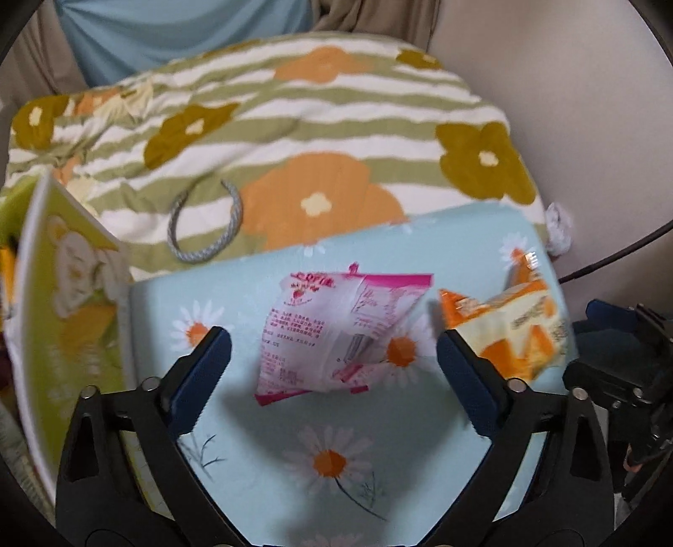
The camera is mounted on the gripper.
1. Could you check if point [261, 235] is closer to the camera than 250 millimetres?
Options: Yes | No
No
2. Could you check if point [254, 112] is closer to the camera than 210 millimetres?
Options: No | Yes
No
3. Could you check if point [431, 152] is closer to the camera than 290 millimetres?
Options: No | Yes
No
